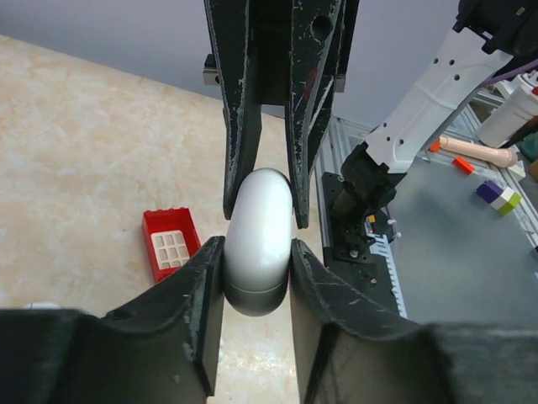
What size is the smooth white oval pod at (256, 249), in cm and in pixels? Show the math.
True size: about 5.7 cm
Opposite edges: (250, 315), (264, 168)
Size in the image = sqrt((264 - 250)^2 + (315 - 168)^2) = 148 px
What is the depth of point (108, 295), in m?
0.437
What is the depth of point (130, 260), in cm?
47.6
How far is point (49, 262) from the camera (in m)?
0.441
